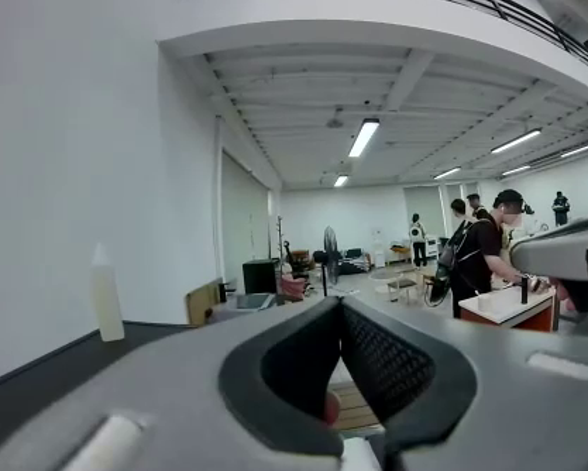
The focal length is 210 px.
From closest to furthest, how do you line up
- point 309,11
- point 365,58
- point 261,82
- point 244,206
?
point 309,11 < point 365,58 < point 261,82 < point 244,206

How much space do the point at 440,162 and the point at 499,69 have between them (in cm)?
259.2

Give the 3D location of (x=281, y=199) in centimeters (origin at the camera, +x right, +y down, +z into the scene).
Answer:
(-30.2, -81.7, 487.7)

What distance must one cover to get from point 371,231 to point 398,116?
8.801 feet

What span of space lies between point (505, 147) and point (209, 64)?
15.715ft

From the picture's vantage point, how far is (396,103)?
1882 mm

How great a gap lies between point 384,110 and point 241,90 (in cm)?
172.5

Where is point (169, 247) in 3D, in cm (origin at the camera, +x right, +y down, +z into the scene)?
(-86.9, 10.4, 145.9)

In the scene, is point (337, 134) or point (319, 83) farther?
point (337, 134)

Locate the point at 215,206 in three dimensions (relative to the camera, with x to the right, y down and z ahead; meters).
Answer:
(-0.826, -0.283, 2.204)

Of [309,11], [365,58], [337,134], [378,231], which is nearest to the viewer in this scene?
[309,11]

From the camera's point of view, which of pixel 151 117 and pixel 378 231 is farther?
pixel 378 231

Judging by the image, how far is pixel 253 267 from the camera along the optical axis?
2.728 metres

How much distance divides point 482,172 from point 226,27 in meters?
5.177

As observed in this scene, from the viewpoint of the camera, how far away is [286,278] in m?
3.822

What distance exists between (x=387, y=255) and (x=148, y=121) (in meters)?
4.702

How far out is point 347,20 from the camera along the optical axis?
0.874 metres

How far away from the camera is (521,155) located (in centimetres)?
271.4

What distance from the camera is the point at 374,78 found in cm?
171.7

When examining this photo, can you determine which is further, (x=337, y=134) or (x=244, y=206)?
(x=244, y=206)

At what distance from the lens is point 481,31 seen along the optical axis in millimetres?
748

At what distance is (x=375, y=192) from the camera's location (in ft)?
14.830

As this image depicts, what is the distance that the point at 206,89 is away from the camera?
1689mm
